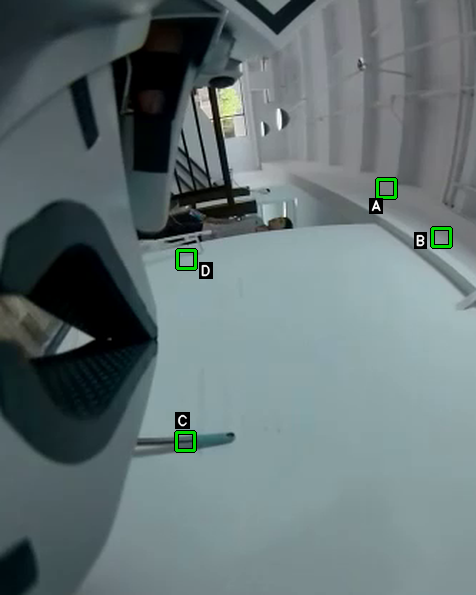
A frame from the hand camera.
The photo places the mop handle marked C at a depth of 17 inches.
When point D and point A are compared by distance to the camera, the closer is point D.
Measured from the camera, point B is 45 inches away.
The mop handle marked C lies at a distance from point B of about 75 inches.
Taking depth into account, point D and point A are 108 inches apart.
